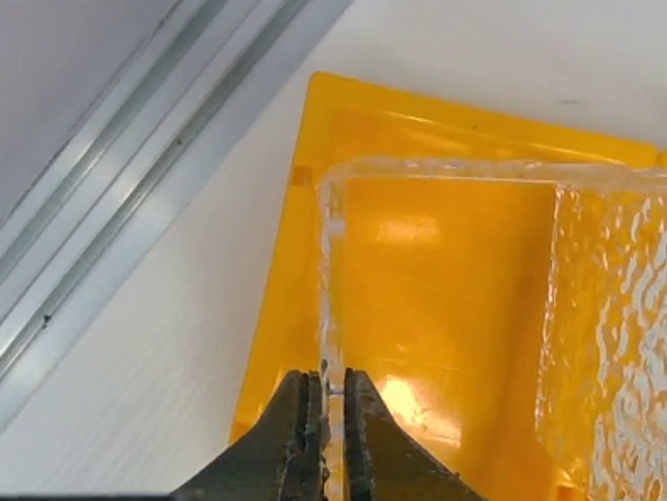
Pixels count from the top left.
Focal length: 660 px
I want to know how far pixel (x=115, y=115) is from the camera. 0.315 m
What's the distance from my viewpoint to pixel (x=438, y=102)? 0.220 m
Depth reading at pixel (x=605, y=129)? 0.302 m
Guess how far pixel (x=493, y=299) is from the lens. 0.290 m
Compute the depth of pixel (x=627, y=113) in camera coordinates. 0.302 m
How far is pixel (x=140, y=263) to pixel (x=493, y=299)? 0.158 m
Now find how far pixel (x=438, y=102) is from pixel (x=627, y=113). 0.129 m
